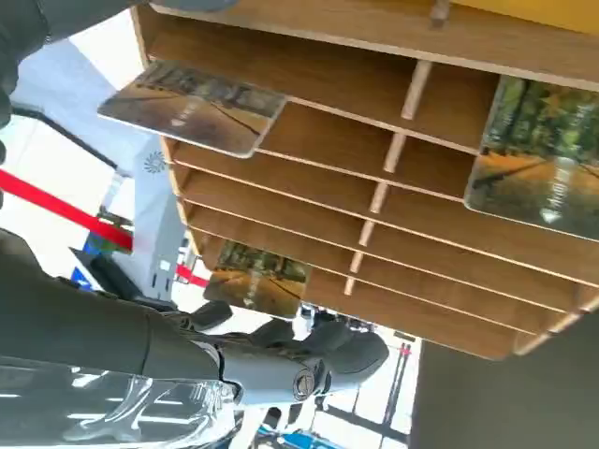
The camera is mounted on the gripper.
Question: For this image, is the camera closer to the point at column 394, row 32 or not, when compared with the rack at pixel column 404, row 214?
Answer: Yep.

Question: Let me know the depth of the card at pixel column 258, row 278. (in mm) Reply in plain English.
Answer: Along the camera's viewing axis, the card at pixel column 258, row 278 is 236 mm out.

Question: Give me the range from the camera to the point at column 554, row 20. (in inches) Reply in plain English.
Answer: The camera sees the point at column 554, row 20 at a depth of 5.1 in.

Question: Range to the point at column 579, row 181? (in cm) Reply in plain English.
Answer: The range from the camera to the point at column 579, row 181 is 13.9 cm.

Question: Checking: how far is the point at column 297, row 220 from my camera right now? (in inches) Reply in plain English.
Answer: Along the camera's viewing axis, the point at column 297, row 220 is 8.4 in out.

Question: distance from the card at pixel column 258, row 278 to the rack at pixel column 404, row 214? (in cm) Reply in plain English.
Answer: A string stretched from the card at pixel column 258, row 278 to the rack at pixel column 404, row 214 would measure 9.4 cm.

